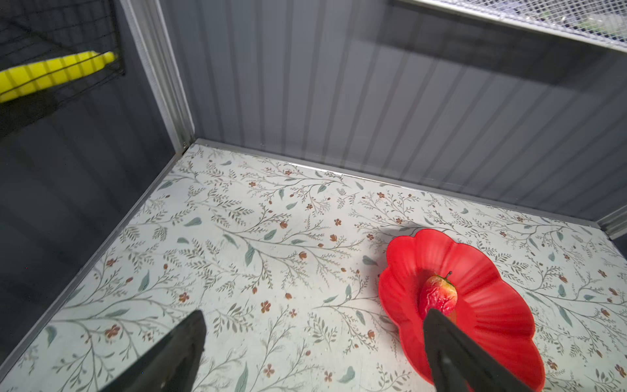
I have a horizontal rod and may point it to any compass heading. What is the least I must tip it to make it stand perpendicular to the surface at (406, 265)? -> 50°
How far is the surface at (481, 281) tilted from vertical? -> 41°
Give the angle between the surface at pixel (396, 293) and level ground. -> 37°
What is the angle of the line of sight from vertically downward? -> 42°
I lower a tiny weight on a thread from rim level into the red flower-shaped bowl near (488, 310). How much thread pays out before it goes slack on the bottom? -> 4.8 cm
